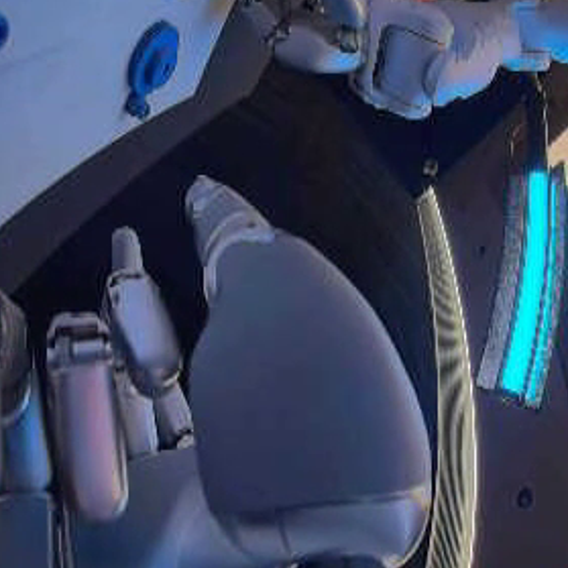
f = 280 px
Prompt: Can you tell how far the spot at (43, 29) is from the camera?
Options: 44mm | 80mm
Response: 80mm

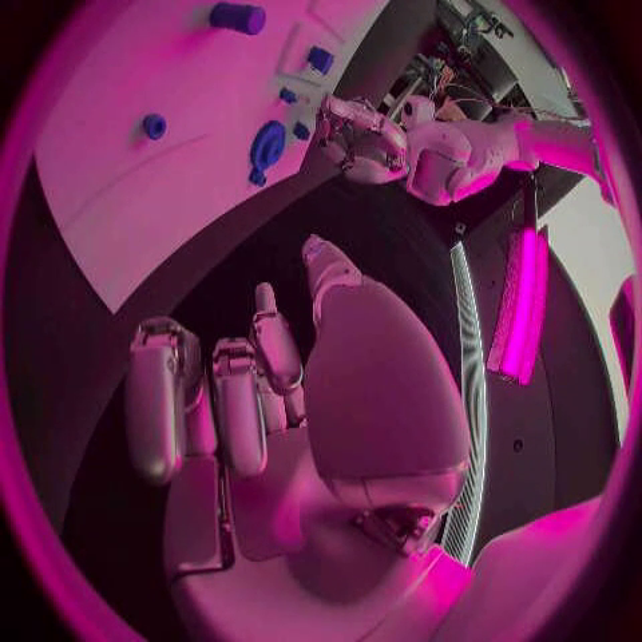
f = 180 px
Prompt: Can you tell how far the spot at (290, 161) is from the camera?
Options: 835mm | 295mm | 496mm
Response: 295mm

